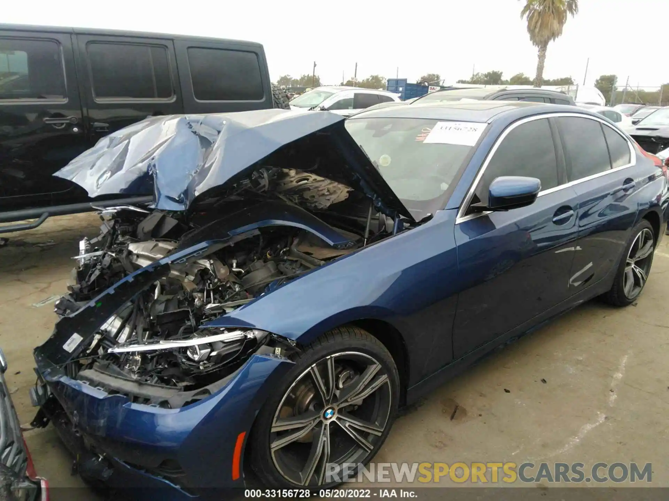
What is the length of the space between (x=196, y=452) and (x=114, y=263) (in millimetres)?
1430

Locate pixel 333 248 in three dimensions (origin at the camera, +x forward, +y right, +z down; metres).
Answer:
(2.44, 0.00, -0.01)

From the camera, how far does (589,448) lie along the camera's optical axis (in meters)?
2.61

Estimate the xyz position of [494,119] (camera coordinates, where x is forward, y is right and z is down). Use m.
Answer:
(2.92, 0.98, -0.80)

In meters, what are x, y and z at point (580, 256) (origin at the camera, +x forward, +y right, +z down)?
(3.29, 1.70, 0.04)

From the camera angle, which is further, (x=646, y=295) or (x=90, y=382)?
(x=646, y=295)

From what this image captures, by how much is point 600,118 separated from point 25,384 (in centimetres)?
454

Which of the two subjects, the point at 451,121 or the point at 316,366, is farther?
the point at 451,121

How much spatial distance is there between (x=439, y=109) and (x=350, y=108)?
901 cm

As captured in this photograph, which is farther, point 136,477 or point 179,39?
point 179,39

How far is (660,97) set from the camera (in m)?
26.5

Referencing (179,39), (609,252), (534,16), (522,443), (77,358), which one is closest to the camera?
(77,358)

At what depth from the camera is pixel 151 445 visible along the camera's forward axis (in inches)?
68.6

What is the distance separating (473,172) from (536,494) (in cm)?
167

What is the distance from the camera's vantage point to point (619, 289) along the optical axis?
4051 millimetres

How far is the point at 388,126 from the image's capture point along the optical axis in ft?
10.9

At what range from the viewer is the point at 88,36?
16.1ft

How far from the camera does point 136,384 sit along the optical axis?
190 cm

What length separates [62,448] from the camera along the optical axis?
8.18 feet

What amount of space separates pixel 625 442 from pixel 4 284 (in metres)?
5.25

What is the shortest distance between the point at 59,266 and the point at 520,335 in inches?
182

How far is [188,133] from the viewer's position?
2350mm

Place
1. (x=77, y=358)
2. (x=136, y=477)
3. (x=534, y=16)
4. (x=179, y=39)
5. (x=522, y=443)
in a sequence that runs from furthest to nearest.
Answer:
(x=534, y=16) > (x=179, y=39) > (x=522, y=443) > (x=77, y=358) > (x=136, y=477)
